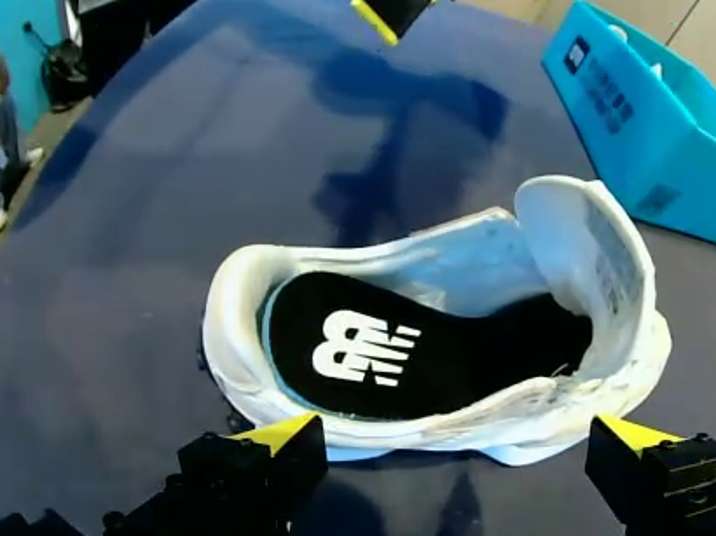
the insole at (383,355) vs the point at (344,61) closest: insole at (383,355)
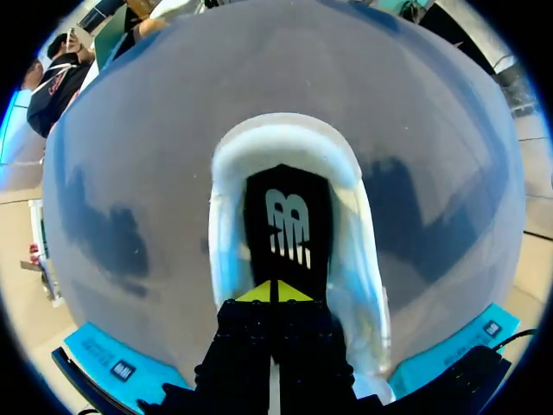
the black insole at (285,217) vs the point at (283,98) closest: black insole at (285,217)
